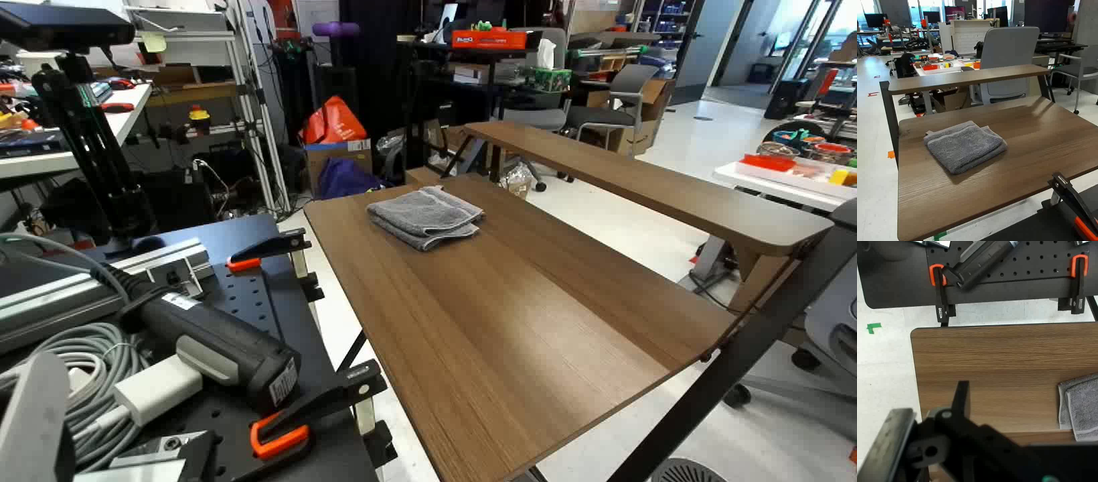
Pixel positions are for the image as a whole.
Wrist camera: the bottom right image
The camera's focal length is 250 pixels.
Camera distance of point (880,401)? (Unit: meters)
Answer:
I'd estimate 1.367 meters.
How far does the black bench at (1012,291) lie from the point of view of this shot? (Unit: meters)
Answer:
Looks like 0.472 meters.
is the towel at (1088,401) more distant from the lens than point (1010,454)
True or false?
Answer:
true
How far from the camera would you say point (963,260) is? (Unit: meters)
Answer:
Maybe 0.438 meters.
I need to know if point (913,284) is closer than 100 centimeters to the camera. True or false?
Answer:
true
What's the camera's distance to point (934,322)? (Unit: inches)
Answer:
47.2 inches or so.
